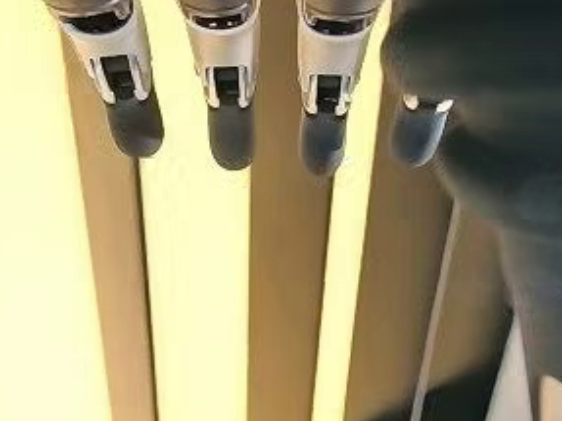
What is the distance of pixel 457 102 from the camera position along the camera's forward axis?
0.064m

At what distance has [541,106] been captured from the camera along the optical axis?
6.0 centimetres

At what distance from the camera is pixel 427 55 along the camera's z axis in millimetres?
63

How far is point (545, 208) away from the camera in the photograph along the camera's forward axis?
5.8 centimetres

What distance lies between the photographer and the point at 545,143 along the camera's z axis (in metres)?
0.059

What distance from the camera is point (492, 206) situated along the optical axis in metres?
0.063

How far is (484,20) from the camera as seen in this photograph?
6.1cm

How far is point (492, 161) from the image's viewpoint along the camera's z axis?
0.203 ft
